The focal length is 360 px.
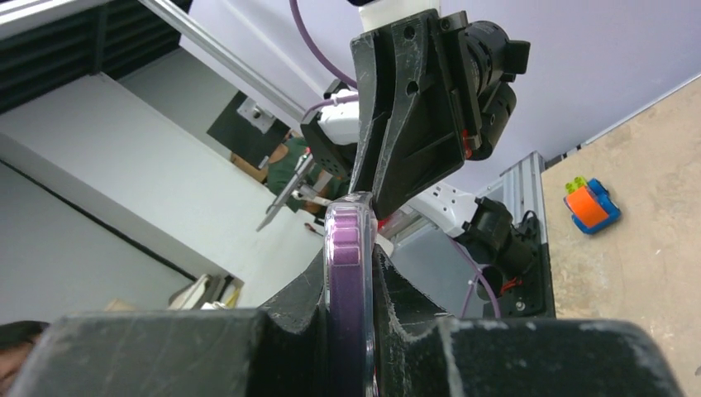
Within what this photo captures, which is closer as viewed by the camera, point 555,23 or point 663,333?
point 663,333

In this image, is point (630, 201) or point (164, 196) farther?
point (164, 196)

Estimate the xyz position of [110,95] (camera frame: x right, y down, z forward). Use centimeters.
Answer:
(-196.5, -85.9, 282.4)

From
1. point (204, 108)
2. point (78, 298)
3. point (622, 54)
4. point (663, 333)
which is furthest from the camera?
point (204, 108)

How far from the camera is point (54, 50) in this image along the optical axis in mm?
2409

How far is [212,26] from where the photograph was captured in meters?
0.996

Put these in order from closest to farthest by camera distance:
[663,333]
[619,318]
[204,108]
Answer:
[663,333] → [619,318] → [204,108]

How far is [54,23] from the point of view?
2.284 m

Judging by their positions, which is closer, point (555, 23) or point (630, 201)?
point (630, 201)

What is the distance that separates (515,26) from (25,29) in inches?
34.02

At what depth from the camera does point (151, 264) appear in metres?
2.669

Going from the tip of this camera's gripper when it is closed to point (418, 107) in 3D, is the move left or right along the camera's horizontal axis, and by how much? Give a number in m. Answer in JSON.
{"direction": "right", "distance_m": 0.040}

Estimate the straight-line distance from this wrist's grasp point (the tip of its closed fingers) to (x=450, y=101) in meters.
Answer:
0.136

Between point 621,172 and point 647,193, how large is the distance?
0.232 feet

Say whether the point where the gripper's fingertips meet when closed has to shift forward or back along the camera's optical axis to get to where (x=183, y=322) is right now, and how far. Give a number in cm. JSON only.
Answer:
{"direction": "back", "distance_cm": 11.4}

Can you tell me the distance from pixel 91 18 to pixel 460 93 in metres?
3.237

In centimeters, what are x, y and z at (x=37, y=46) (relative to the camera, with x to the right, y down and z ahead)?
(-205.8, -100.9, 228.6)

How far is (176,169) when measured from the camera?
2817 mm

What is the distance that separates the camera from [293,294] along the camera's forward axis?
9.1 centimetres

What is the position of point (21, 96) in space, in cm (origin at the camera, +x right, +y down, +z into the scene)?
(-226.5, -72.2, 239.1)

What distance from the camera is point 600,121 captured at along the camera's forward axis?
0.699m

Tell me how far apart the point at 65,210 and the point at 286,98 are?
8.379 feet

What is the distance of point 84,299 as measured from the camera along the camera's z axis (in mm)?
2334

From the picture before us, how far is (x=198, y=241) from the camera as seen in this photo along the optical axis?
263.6cm

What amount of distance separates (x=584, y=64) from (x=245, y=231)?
261.7cm

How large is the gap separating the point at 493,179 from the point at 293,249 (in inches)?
92.52

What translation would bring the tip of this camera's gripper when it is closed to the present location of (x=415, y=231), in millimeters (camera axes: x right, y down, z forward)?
(177, 60, 934)
